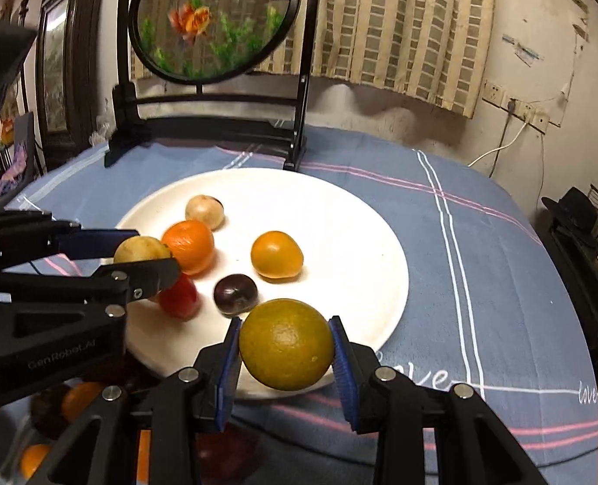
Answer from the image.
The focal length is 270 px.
Tell me the depth offset from the green-yellow citrus at x=287, y=343 to the surface at x=169, y=43.
Approx. 8.6 in.
What is the distance between the camera and the surface at x=396, y=121?
Approx. 35.4 in.
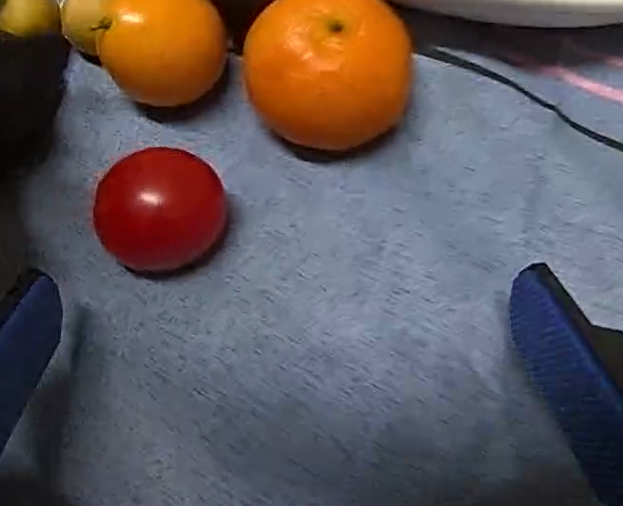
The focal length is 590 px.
What is the distance between the camera and the surface at x=125, y=141?
Approx. 6.1 in.
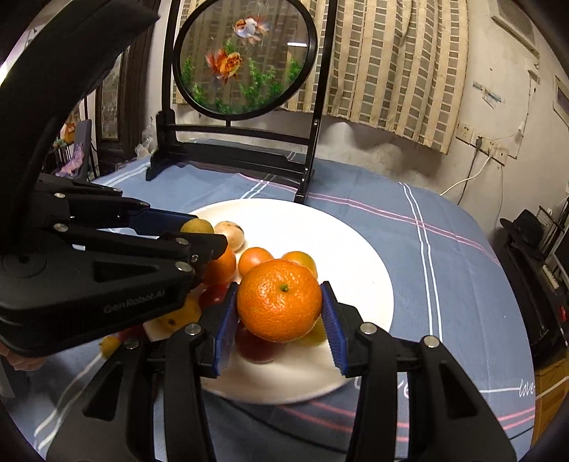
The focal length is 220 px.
What is the distance between the camera and the large dimpled orange at x=279, y=300?
Approx. 3.7 in.
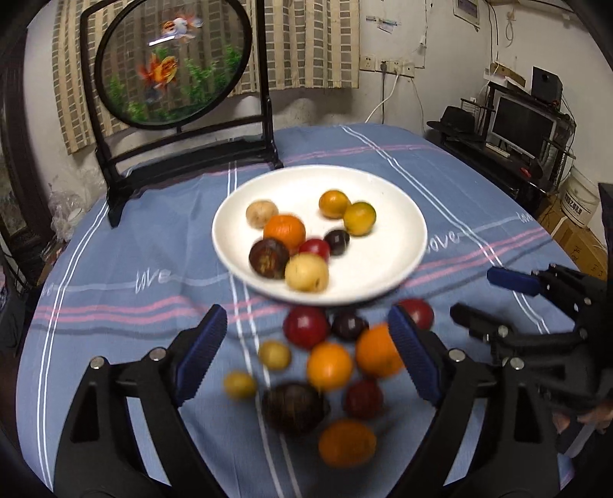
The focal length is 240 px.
What is the distance between the camera and the surface at x=217, y=359?
Approx. 6.8 in.
